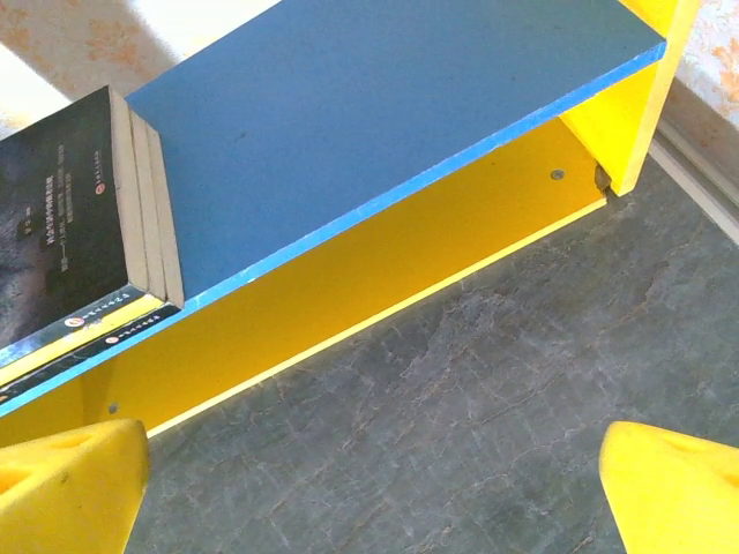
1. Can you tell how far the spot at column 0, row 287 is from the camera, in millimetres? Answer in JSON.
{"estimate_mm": 233}
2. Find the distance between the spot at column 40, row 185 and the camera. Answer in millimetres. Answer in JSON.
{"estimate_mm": 255}
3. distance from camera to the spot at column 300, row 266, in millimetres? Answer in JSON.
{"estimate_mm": 390}
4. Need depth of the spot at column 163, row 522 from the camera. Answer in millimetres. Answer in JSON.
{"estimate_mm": 354}
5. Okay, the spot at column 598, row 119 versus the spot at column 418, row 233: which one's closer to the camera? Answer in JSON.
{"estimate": "spot at column 598, row 119"}
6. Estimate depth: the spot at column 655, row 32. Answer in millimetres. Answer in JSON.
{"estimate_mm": 219}
